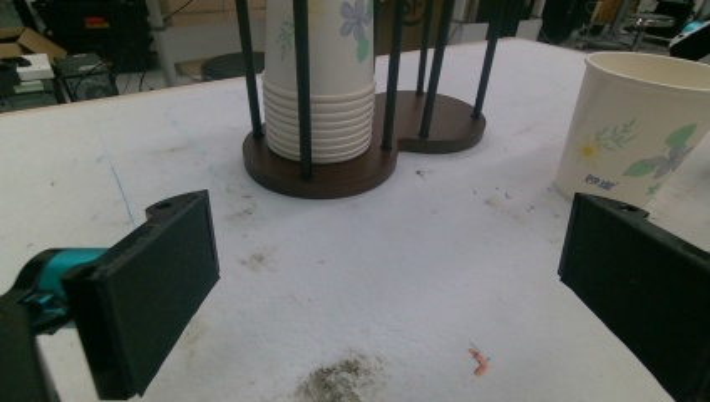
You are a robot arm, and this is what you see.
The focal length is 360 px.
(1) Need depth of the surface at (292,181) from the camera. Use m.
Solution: 0.216 m
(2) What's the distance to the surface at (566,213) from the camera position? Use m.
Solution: 0.220 m
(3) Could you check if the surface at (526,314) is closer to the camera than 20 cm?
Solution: Yes
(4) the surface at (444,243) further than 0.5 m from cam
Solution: No
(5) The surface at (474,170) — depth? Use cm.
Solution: 25.8 cm
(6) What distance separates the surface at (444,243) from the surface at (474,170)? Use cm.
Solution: 8.7 cm
